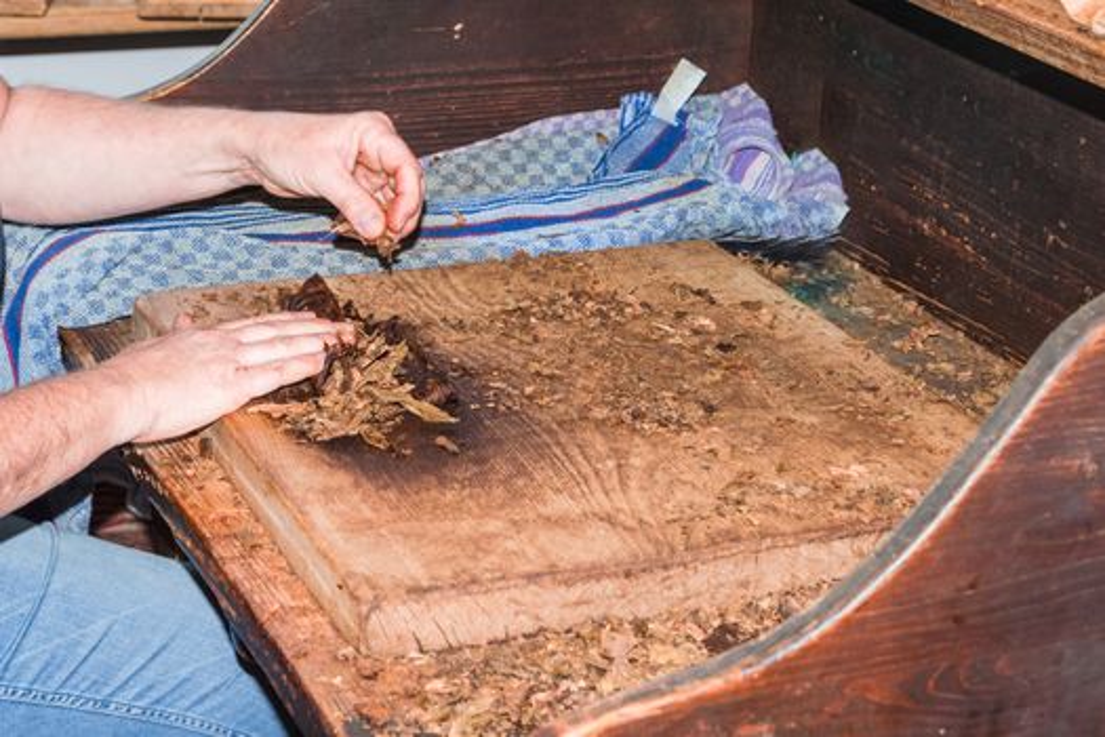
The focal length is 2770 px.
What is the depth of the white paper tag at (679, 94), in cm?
262.9
